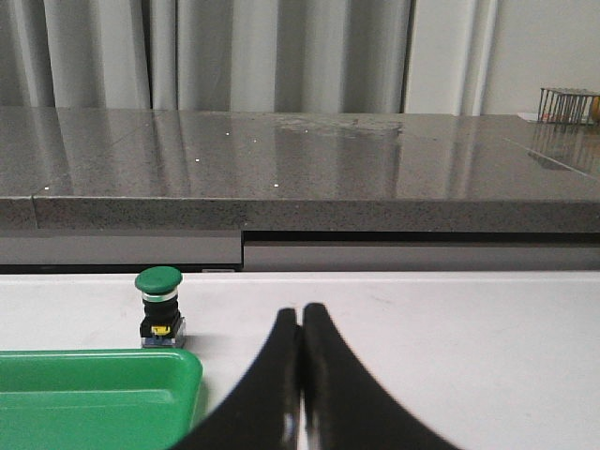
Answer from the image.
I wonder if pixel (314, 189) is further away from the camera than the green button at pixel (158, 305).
yep
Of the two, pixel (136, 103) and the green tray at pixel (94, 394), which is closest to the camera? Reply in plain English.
Of pixel (136, 103) and the green tray at pixel (94, 394), the shallower in depth is the green tray at pixel (94, 394).
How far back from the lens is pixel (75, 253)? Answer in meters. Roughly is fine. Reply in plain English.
The distance from the camera to pixel (75, 253) is 0.55 meters.
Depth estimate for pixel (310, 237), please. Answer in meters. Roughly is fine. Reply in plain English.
The distance from the camera to pixel (310, 237) is 0.58 meters.
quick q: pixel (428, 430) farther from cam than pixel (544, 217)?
nope
